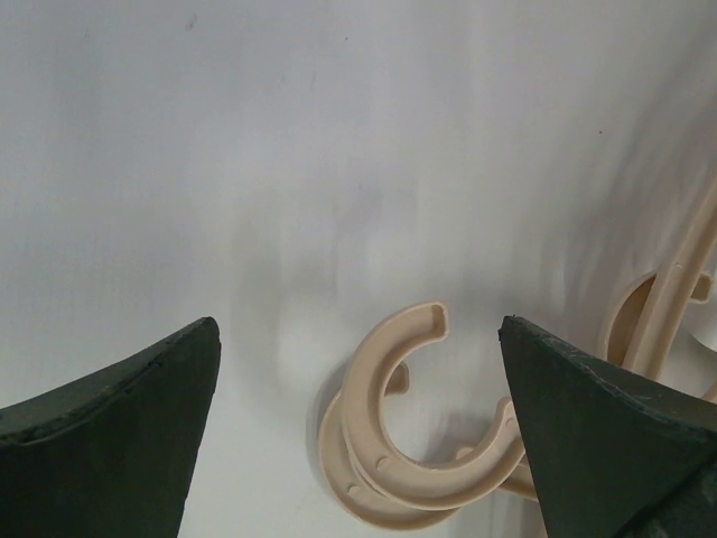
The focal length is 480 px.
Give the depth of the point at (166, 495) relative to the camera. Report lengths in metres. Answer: That's 0.107m.
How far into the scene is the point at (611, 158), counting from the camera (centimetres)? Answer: That's 24.5cm.
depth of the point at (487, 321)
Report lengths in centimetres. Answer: It's 23.7cm away.
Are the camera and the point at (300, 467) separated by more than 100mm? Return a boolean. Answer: True
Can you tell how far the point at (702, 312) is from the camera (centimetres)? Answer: 22.3cm from the camera.
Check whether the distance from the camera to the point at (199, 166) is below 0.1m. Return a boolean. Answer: False
